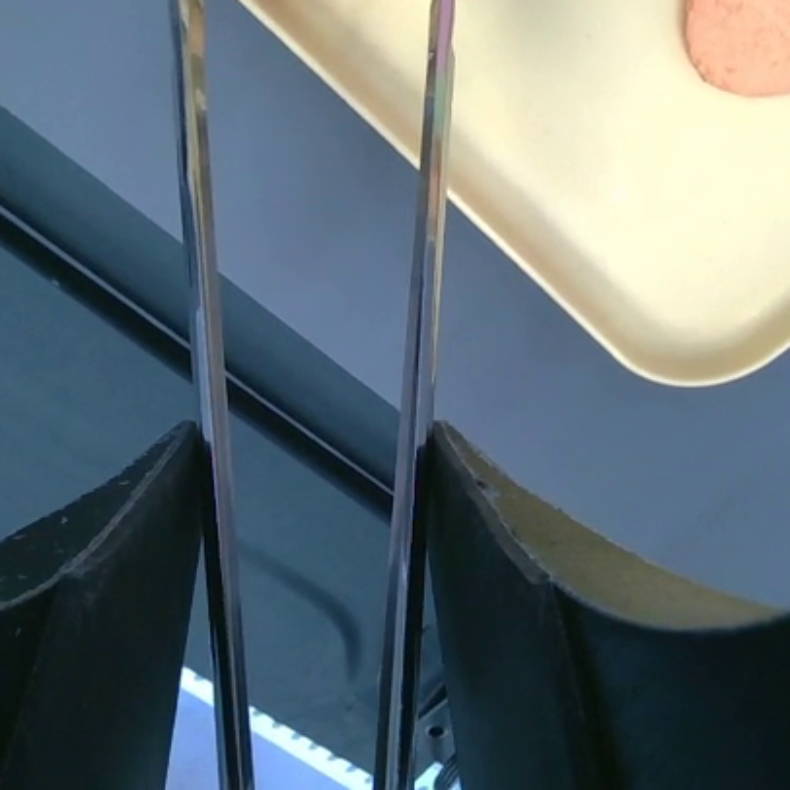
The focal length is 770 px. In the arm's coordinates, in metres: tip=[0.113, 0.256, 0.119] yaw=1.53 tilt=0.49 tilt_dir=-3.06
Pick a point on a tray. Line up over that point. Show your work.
Tray: pixel (703, 222)
Going straight down, the gripper lands at: (339, 266)
Offset right in the image ≈ 0.113 m
Offset up in the image ≈ 0.020 m
Image right, in the arm's axes = (cos(yaw), sin(yaw)) = (cos(1.53), sin(1.53)) = (0.041, 0.999)
Image up, in the arm's axes = (-sin(yaw), cos(yaw)) = (-0.999, 0.041)
Move = offset right × image right + offset up × image up = 0.113 × (0.041, 0.999) + 0.020 × (-0.999, 0.041) = (-0.015, 0.114) m
Target = tip + move = (0.113, 0.256) + (-0.015, 0.114) = (0.098, 0.370) m
Length of the move = √((-0.015)² + 0.114²) = 0.115 m
Lined up to begin with (within 0.02 m)? 0.115 ≥ 0.02, so no
